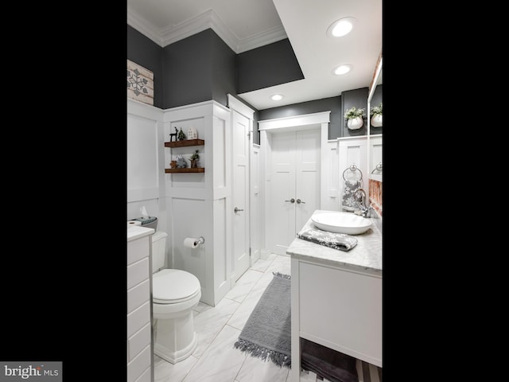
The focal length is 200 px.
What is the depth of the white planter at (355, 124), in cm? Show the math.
Endpoints: (346, 123), (363, 123)
Real size ≈ 16.5 cm
Apparent size = 363 − 346 = 17 px
Depth = focal length × real size ÷ apparent size = 200 × 16.5 ÷ 17 = 194.1 cm
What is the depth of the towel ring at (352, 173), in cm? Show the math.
Endpoints: (342, 175), (362, 175)
Real size ≈ 21.4 cm
Apparent size = 362 − 342 = 20 px
Depth = focal length × real size ÷ apparent size = 200 × 21.4 ÷ 20 = 214.0 cm
